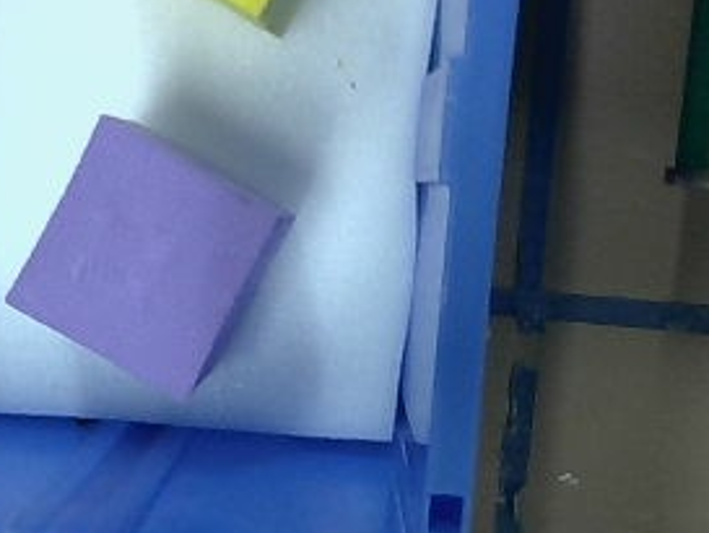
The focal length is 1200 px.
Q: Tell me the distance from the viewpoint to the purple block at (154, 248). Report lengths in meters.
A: 0.342 m
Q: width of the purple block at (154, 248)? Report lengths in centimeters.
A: 5.9 cm
